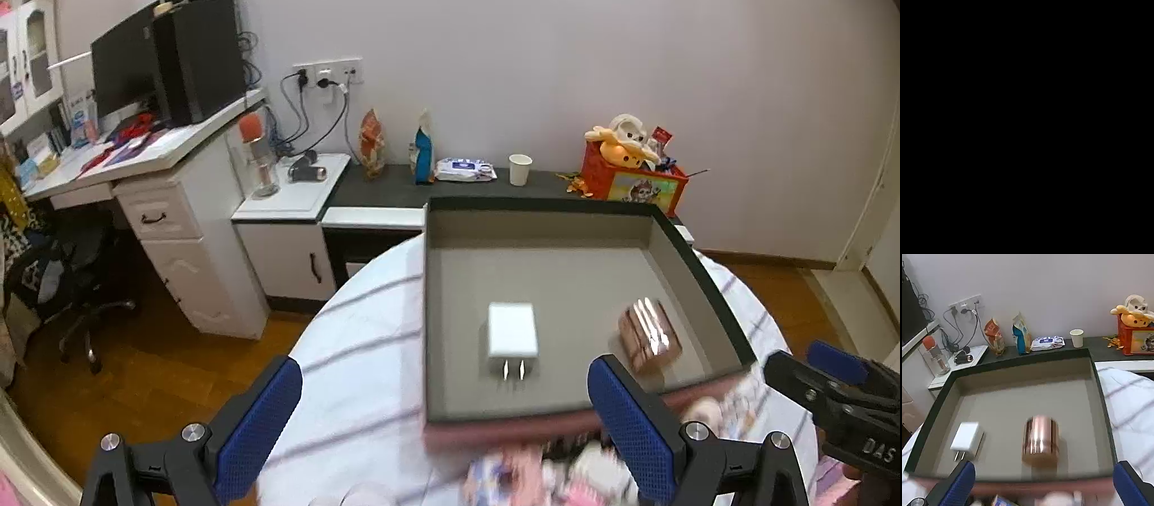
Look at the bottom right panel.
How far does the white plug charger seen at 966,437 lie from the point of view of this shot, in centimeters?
Roughly 27.7 cm.

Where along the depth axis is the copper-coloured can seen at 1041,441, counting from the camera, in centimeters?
Roughly 21.6 cm.

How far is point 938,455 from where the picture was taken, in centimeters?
Roughly 29.0 cm.

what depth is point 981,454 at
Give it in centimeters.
Roughly 27.4 cm.

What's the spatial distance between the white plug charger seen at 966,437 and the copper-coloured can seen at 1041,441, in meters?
Roughly 0.126 m.

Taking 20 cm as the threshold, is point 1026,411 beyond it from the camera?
Yes.

